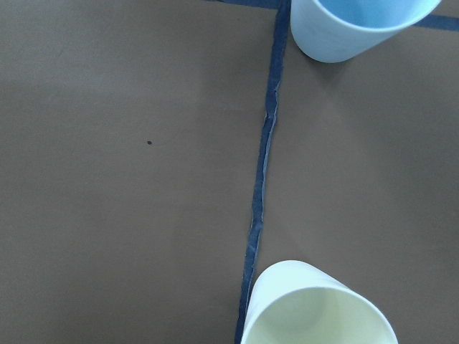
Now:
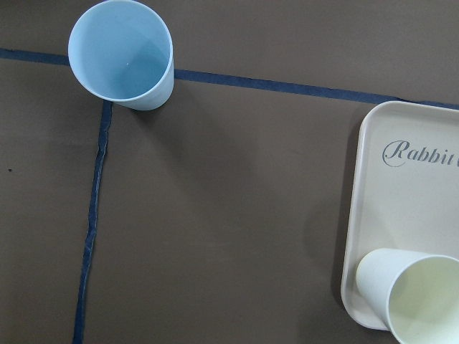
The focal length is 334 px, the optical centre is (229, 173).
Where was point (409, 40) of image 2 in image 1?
out of view
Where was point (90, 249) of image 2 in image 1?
[255, 249]
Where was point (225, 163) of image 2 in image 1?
[437, 135]
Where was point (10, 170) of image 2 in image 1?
[149, 142]
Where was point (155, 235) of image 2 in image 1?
[341, 232]
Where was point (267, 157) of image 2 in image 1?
out of view
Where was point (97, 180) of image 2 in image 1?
[265, 158]
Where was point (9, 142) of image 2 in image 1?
[148, 106]
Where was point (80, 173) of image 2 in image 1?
[241, 147]
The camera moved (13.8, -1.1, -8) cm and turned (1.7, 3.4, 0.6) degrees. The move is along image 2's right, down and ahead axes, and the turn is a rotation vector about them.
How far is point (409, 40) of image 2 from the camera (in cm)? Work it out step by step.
Same point in image 1: out of view, so can't triangulate
Depth ~ 33.9 cm
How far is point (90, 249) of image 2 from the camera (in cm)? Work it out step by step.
Same point in image 1: (255, 249)
Lens distortion: small
Corrected for the turn = (255, 249) rotated by (-1.7, -3.4, -0.6) degrees = (236, 259)
Shift in x = 236 - 90 = 146 px
Pixels from centre = 236 - 229 = 7 px
Depth = (focal length * move right - pixels from centre * move ahead) / shift = (334 * 13.8 - 7 * (-8)) / 146 = (4609.2 - (-56)) / 146 = 4665.2 / 146 = 32.0 cm
